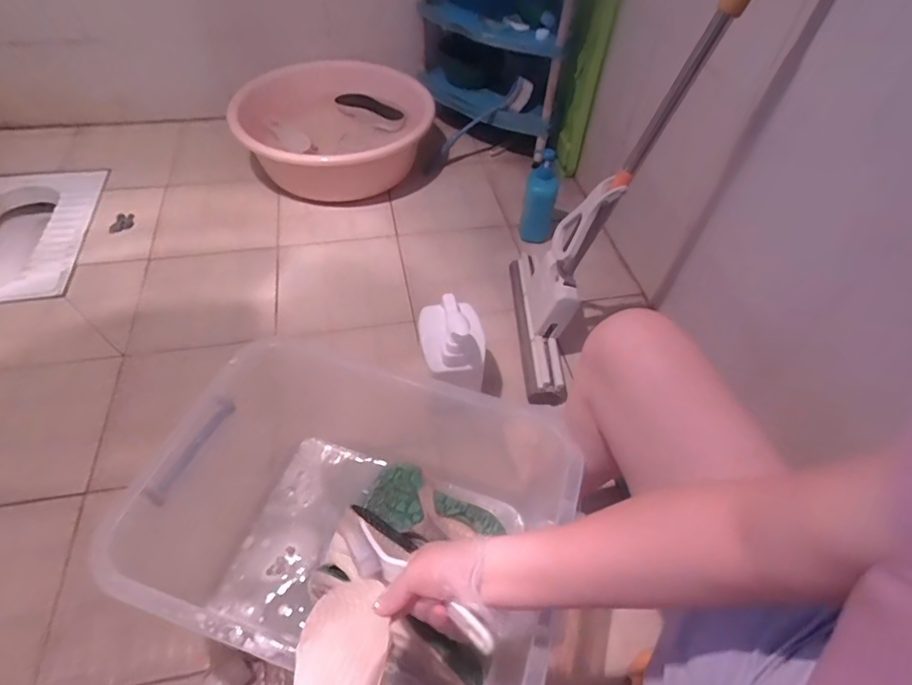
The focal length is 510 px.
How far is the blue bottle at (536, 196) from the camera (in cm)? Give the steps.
Endpoints: (548, 148), (533, 243)
Physical size: about 23.9 cm
Size in pixels = sqrt((548 - 533)^2 + (243 - 148)^2) = 96 px
Distance from the camera = focal length * physical size / size in pixels = 510 * 23.9 / 96 = 127.0 cm
